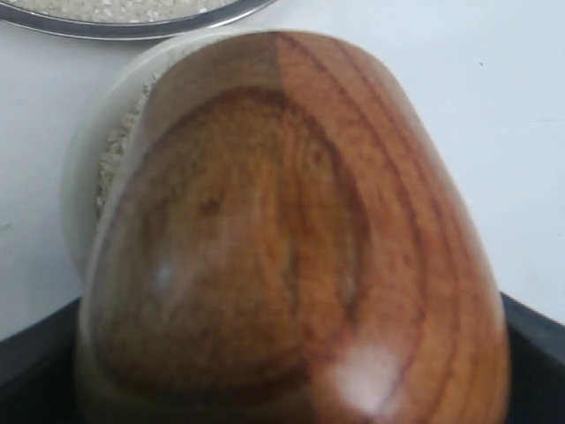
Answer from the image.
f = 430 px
Nearer to camera: the point at (405, 18), or the point at (60, 155)?
(1) the point at (60, 155)
(2) the point at (405, 18)
1
I want to know how far the point at (343, 262) is from the camera.
(1) 136mm
(2) 30mm
(3) 63mm
(4) 291mm
3
Depth of the point at (503, 184) from the viewer?
(1) 549mm
(2) 144mm
(3) 225mm
(4) 352mm
3
Find out if the point at (463, 47) is farther than 160mm from the camera
(1) No
(2) Yes
2
Between the point at (449, 168) and the point at (72, 334), which is further from where the shot was taken?
(1) the point at (72, 334)
(2) the point at (449, 168)
2
Now find how far the point at (463, 47) is from the point at (60, 155).
(1) 150mm
(2) 212mm
2
